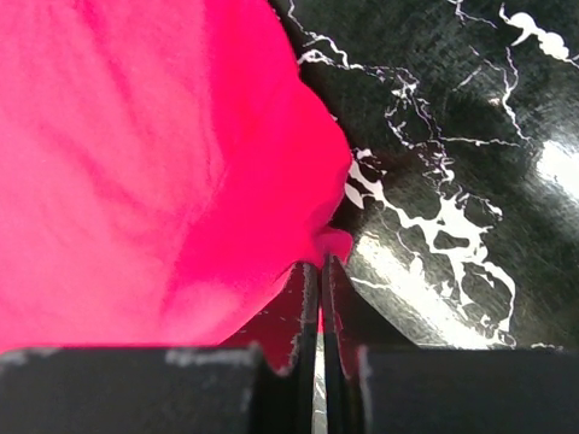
Distance, the spot at pixel (280, 345) to the spot at pixel (121, 89) in centimetres? Reply in plain English. 25.6 cm
Please tell me the depth of the spot at pixel (456, 251) as seen from the camera. Answer in centimetres. Reply in plain English. The spot at pixel (456, 251) sits about 23.4 cm away.
Which is farther out, the spot at pixel (25, 327) or the spot at pixel (267, 17)? Reply in plain English. It's the spot at pixel (25, 327).
